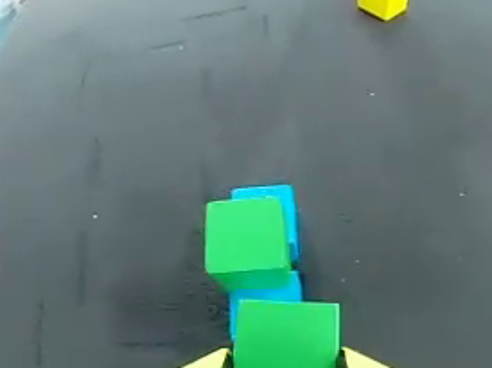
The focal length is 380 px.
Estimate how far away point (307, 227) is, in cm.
20.6
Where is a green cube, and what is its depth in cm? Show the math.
Pixel: (288, 343)
Endpoints: (232, 351), (338, 355)
Apparent size = sqrt((338 - 232)**2 + (355 - 351)**2) = 106 px
Actual size ~ 3.1 cm
Distance from the camera = focal length * actual size / apparent size = 380 * 3.1 / 106 = 11.1 cm
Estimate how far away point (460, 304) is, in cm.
17.8
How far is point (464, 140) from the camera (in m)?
0.220
